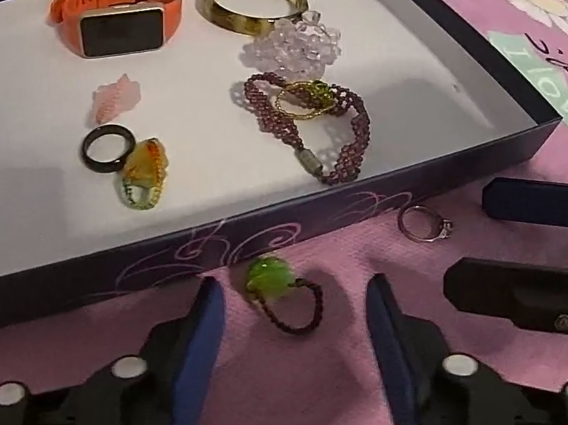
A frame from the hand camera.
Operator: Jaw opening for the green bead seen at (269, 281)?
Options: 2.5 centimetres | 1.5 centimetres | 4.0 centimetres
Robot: 1.5 centimetres
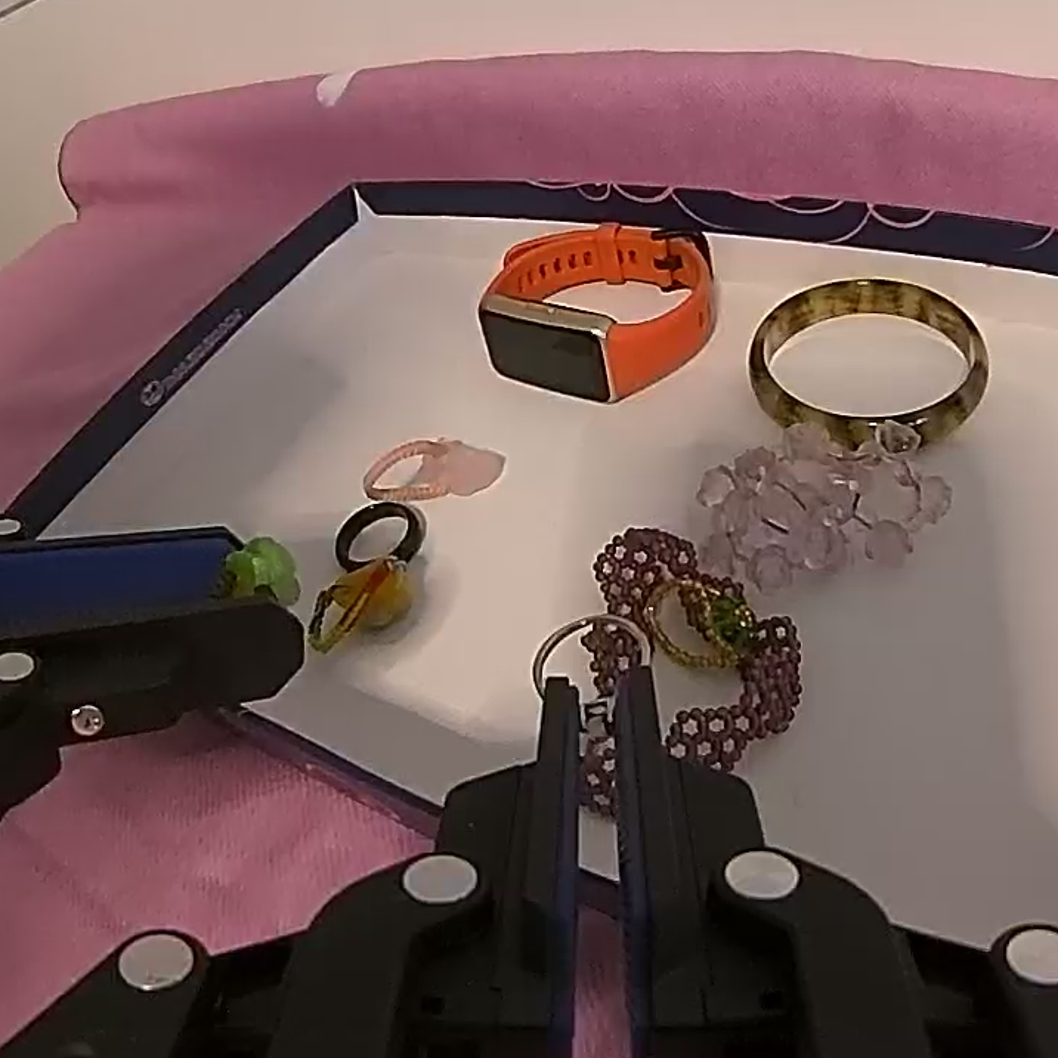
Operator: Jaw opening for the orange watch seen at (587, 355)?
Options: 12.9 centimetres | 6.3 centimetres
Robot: 6.3 centimetres
